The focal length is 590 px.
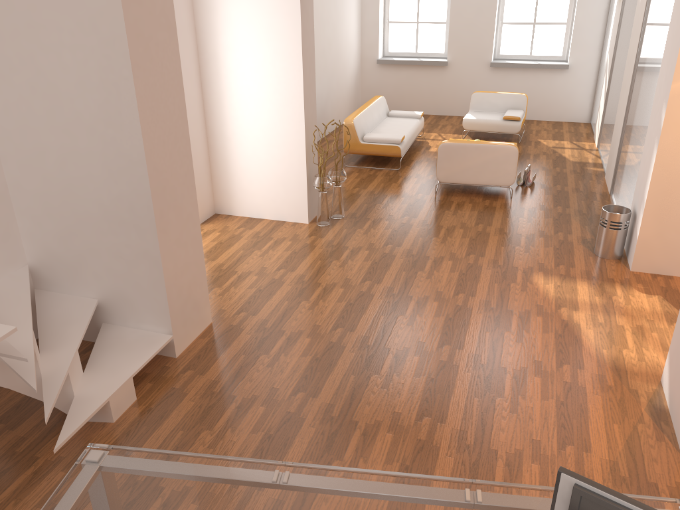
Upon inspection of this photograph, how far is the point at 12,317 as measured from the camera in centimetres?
351

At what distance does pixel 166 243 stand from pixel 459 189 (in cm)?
442

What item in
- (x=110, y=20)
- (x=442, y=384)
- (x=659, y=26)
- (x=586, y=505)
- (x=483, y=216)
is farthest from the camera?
(x=483, y=216)

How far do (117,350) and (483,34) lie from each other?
901 cm

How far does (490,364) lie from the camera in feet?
13.1

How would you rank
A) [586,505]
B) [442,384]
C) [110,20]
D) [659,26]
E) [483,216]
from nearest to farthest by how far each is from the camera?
1. [586,505]
2. [110,20]
3. [442,384]
4. [659,26]
5. [483,216]

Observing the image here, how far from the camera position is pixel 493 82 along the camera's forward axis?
35.4 ft

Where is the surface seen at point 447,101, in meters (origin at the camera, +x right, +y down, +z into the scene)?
(2.05, -2.91, 11.18)

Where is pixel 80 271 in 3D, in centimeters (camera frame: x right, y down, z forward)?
(-179, 12, 404)

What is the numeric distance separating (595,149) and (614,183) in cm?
224

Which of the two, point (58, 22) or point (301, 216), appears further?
point (301, 216)

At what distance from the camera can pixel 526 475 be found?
3095 mm

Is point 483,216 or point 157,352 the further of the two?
point 483,216

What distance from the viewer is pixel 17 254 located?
407cm

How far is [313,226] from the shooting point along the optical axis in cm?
626

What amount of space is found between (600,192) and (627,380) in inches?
153

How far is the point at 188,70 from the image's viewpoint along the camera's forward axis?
5.80 metres

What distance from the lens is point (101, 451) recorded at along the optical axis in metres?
2.25

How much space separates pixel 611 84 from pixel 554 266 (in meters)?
4.40

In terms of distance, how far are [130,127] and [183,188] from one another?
1.97 feet

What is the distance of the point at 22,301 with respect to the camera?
3687 millimetres

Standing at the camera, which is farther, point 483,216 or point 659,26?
point 483,216

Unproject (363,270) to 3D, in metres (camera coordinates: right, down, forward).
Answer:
(0.21, 0.14, 5.30)
